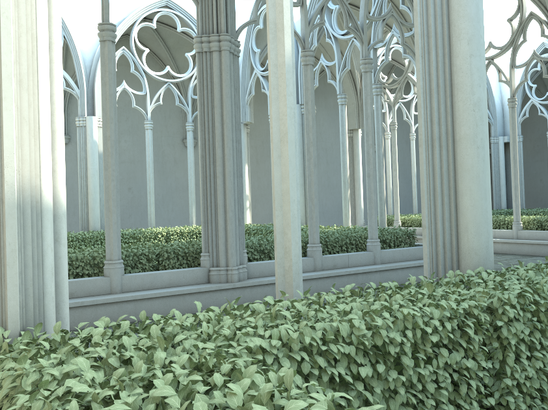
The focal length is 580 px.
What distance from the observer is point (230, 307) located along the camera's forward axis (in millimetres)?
3382

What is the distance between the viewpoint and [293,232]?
13.0 feet

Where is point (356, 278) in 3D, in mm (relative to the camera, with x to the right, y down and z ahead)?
(1391, 1230, 9651)

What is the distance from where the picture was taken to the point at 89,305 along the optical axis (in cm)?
748

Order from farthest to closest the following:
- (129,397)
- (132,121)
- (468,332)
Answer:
(132,121)
(468,332)
(129,397)

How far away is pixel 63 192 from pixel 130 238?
1268cm

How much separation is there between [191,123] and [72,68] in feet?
16.8

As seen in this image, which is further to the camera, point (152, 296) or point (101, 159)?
point (101, 159)

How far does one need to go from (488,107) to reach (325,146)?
7.34 metres

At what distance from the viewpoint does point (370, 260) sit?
1019 centimetres

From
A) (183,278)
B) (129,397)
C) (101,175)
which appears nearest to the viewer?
(129,397)

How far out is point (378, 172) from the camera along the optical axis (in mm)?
12546

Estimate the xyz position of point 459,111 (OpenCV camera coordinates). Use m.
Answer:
(1.50, -0.76, 4.60)

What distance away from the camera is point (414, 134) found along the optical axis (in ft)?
72.8

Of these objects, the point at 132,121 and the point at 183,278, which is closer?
the point at 183,278

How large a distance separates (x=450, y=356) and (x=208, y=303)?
17.8ft

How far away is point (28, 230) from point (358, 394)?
6.18ft

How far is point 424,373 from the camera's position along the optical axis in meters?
3.07

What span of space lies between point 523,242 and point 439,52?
1103 centimetres

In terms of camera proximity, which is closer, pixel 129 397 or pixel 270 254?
pixel 129 397

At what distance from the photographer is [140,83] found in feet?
69.4

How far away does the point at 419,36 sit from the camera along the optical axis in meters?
4.68

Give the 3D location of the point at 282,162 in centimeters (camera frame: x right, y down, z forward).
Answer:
(6, -30, 397)
